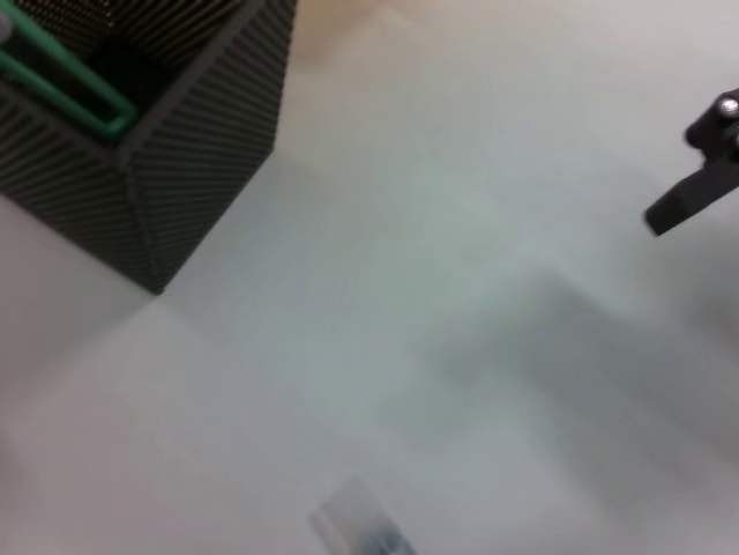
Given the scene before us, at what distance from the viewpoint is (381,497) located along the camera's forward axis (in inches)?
9.01

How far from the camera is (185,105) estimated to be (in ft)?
0.511

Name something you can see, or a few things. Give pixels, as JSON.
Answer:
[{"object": "art knife", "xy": [64, 84]}]

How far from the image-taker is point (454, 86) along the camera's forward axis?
28.3 cm

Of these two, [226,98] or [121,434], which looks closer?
[226,98]

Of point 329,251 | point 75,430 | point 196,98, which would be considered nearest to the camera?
point 196,98

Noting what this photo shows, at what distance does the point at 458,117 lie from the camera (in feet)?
0.912

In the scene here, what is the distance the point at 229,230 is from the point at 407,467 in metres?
0.101

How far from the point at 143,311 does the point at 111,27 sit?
10.3 centimetres

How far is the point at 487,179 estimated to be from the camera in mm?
272

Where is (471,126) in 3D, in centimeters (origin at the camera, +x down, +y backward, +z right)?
(-6.1, -27.8, 4.3)

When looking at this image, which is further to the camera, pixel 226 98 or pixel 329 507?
pixel 329 507

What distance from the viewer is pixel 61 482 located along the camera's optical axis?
21.4cm

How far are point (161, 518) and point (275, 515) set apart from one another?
0.035 m

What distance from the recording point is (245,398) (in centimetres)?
23.1

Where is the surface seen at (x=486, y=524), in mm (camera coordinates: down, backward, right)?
(80, -233, 41)

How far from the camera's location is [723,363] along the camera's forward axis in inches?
10.51

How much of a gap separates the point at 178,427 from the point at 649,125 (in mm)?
221
